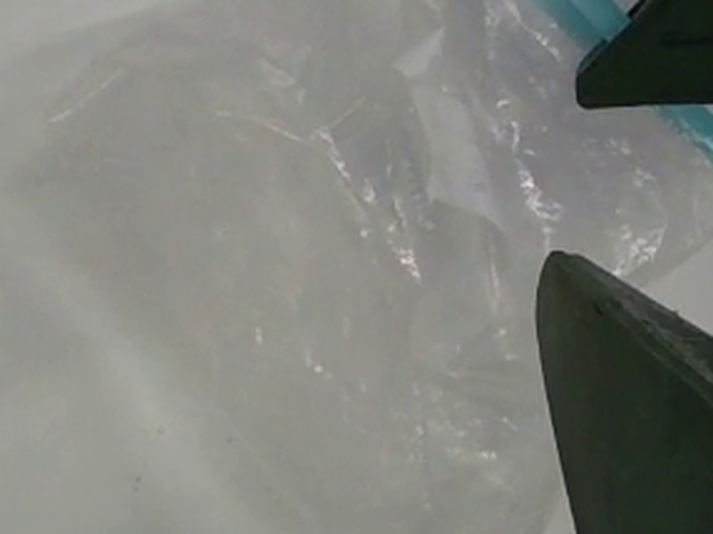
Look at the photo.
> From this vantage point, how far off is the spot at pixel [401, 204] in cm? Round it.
44 centimeters
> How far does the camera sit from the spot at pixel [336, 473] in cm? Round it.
40 centimeters
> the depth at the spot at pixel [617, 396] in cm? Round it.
11 centimeters
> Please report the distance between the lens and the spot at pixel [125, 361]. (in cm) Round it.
37 centimeters
